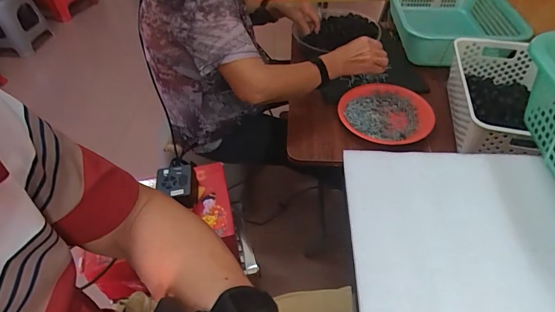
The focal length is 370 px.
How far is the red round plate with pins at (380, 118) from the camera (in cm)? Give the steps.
Endpoints: (337, 105), (435, 124)
Physical size: about 21.7 cm
Size in the image = sqrt((435 - 337)^2 + (124 - 105)^2) = 100 px
Depth = focal length * physical size / size in the image = 370 * 21.7 / 100 = 80.3 cm
